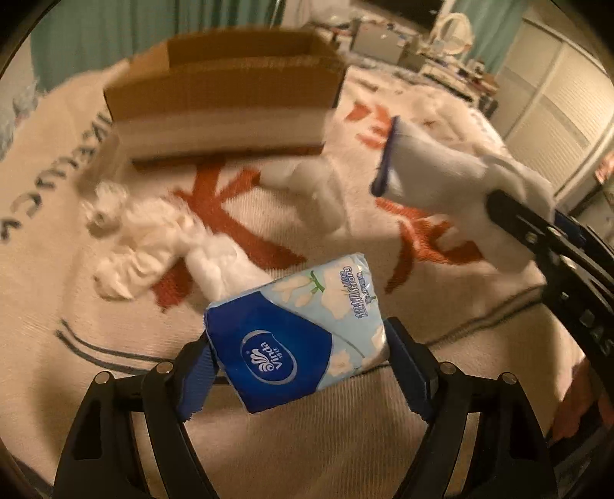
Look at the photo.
The estimated distance from the surface at [384, 136] to the blue Vinda tissue pack at [296, 334] is 312 mm.
Straight-line distance, the surface at [338, 354] to the surface at [321, 93]: 198 mm.
The image puts the surface at [260, 133] at a depth of 196 mm.
